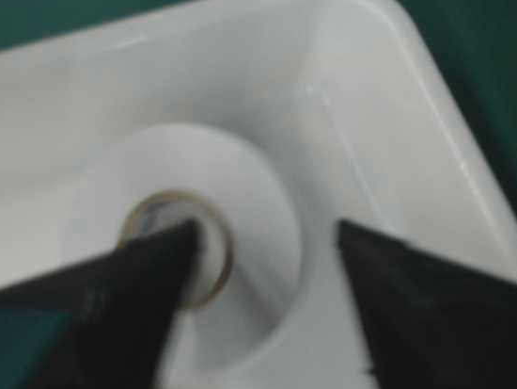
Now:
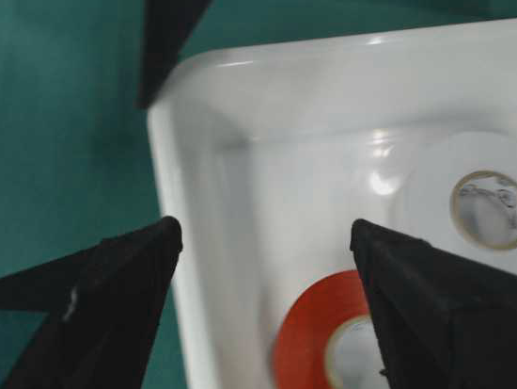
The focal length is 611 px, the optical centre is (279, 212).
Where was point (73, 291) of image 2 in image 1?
on the gripper
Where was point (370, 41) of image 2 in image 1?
[29, 59]
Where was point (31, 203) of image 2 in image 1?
out of view
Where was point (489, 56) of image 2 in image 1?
[209, 48]
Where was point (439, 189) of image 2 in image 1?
hidden
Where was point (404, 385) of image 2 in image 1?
on the gripper
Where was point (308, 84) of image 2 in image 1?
out of view
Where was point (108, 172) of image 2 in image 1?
out of view
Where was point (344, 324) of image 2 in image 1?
out of view
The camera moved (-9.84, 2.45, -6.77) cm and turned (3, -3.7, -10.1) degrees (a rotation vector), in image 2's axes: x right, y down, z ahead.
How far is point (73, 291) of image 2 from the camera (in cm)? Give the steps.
Same point in image 1: it moves with the camera, so can't triangulate
Estimated depth ≈ 9.6 cm
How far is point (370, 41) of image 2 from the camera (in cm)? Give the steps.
Same point in image 1: (29, 59)
Lens distortion: small
With the camera's turn undone = (29, 59) rotated by (-3, 3.7, 10.1) degrees = (103, 59)
Parallax in x = 103 − 370 = -267 px
Pixels from centre = 103 − 279 = -176 px
Depth = (focal length × move right − pixels from centre × move ahead) / parallax = (611 × (-9.84) − (-176) × (-6.77)) / (-267) = (-6012.24 − 1191.52) / (-267) = -7203.76 / (-267) = 27.0 cm
